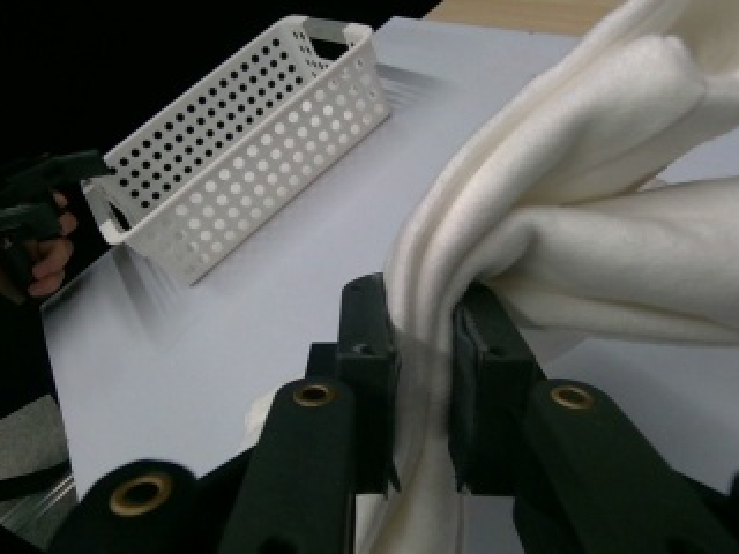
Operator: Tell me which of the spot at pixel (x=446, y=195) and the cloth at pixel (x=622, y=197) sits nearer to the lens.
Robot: The nearer one is the spot at pixel (x=446, y=195).
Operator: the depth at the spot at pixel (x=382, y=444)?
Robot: I'd estimate 7.9 cm.
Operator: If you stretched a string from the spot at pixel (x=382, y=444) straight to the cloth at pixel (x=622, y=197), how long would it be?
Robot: They're about 7.7 cm apart.
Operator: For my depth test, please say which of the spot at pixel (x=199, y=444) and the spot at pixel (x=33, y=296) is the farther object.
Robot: I think the spot at pixel (x=33, y=296).
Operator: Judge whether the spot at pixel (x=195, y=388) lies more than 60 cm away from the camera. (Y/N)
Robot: N
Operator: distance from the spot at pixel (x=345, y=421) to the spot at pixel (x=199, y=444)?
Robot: Approximately 27.7 cm.
